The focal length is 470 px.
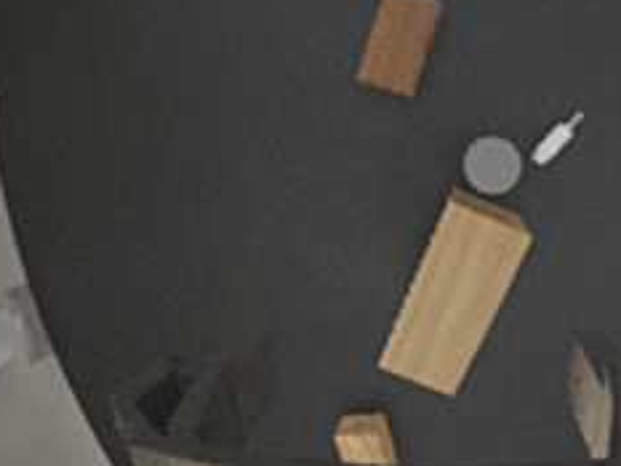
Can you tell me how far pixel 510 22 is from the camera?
0.783 feet

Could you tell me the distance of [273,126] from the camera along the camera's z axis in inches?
11.81

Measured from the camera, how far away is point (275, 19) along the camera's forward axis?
28.6 centimetres

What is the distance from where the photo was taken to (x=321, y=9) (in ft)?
0.902

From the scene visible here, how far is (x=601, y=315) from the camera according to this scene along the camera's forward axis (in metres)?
0.254

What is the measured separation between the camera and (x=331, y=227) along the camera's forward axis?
11.83 inches

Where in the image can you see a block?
(457, 291)

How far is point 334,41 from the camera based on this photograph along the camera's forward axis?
0.276 meters

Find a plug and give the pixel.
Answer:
(555, 139)

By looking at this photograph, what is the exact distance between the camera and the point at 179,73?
316 millimetres

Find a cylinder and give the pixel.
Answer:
[491, 166]
